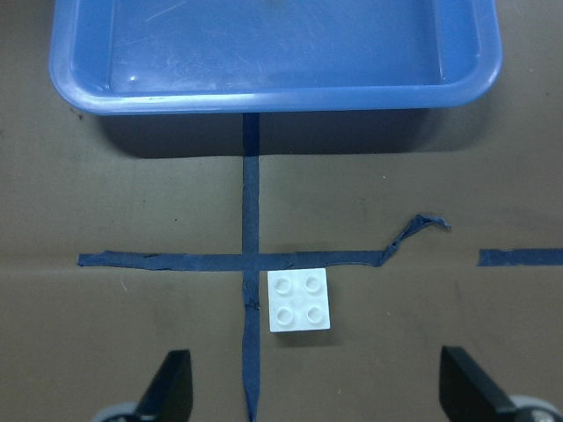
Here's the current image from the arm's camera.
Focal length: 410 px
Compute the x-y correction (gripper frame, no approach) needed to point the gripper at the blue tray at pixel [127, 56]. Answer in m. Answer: Move 0.12 m to the left and 0.15 m up.
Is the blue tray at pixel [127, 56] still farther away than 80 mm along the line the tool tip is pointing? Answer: Yes
